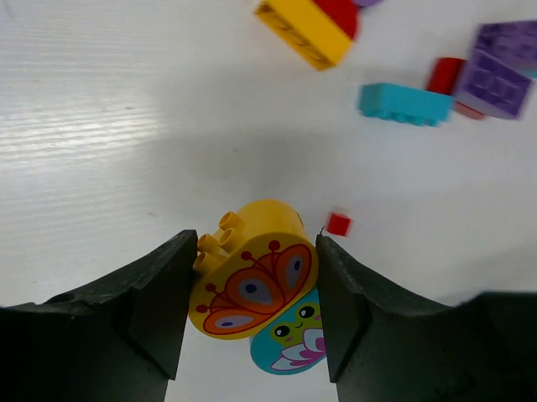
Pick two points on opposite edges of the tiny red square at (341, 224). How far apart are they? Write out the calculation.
Physical size ≈ 2.0 cm
Opposite edges: (327, 221), (349, 227)
Apparent size = √((349 − 327)² + (227 − 221)²) = 23 px
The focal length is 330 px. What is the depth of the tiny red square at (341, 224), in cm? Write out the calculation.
Distance from the camera = focal length × physical size ÷ apparent size = 330 × 2.0 ÷ 23 = 28.7 cm
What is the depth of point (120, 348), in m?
0.073
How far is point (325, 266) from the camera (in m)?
0.118
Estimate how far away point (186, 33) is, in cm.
21.9
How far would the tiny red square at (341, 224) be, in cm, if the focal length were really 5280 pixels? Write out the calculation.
Distance from the camera = focal length × physical size ÷ apparent size = 5280 × 2.0 ÷ 23 = 459.1 cm
